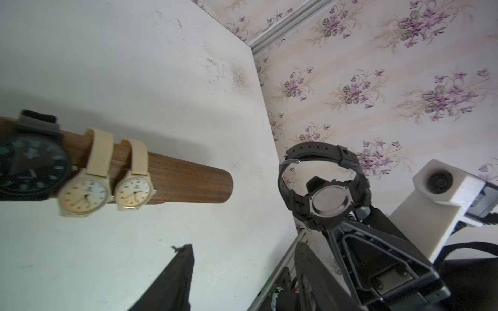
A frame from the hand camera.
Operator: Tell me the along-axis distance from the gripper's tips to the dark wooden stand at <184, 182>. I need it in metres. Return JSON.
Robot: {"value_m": 0.12}
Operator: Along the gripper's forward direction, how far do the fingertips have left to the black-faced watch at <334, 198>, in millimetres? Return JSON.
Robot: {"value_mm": 70}
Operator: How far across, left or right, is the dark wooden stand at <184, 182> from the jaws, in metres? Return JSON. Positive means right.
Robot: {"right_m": -0.08}
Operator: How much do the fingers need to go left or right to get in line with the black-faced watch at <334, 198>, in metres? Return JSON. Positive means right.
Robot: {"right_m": 0.09}
